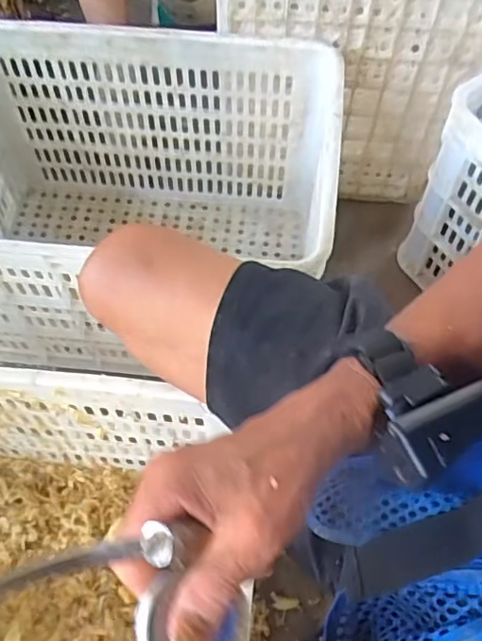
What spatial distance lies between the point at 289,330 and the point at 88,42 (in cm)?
55.2

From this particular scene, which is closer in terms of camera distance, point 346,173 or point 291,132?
point 291,132

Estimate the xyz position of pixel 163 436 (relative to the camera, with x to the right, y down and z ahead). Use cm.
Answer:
(-8.5, 12.9, 64.0)

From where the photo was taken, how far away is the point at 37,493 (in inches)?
28.76

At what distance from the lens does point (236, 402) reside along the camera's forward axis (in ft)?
1.62

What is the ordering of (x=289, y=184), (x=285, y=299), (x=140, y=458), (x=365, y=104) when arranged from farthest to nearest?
(x=289, y=184)
(x=365, y=104)
(x=140, y=458)
(x=285, y=299)

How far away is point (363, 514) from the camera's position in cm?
33.6

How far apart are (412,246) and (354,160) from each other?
170mm

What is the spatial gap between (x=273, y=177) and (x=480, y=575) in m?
0.76

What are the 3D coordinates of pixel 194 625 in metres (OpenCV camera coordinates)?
(-0.020, 0.130, 0.237)

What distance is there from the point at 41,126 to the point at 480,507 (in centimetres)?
86.1

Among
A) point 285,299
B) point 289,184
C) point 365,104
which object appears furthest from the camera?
point 289,184

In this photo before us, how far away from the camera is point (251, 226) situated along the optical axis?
99.9 cm

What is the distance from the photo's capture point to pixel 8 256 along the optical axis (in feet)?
2.14

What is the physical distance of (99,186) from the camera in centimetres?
103.0

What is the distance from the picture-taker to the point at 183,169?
98.0cm

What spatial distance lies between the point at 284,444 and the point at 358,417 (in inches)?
1.80

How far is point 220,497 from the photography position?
260mm

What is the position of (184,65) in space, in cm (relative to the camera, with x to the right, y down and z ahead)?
(-7.4, -32.1, 83.5)

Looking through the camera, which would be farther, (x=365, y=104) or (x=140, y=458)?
(x=365, y=104)

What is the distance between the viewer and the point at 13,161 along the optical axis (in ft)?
3.22

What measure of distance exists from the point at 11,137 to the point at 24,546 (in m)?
0.61
